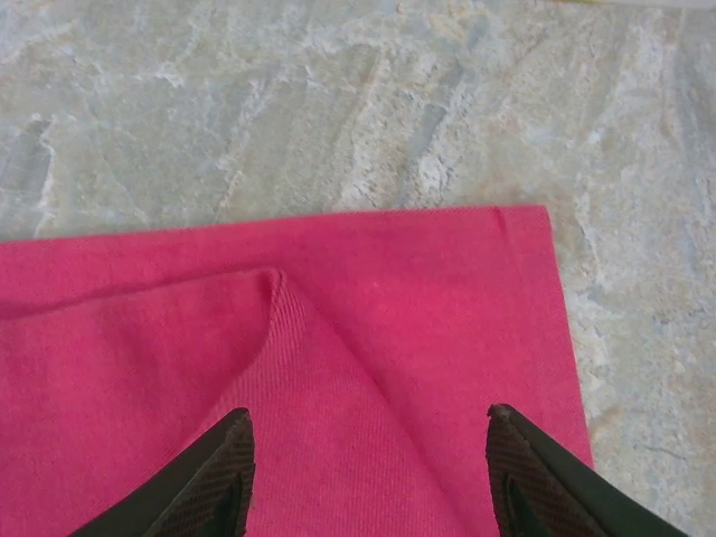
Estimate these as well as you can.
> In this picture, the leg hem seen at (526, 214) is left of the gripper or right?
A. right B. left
A. right
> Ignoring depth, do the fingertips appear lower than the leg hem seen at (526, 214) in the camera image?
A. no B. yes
B. yes
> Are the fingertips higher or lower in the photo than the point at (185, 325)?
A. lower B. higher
A. lower
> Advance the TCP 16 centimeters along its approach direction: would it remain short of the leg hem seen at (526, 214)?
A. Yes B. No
B. No
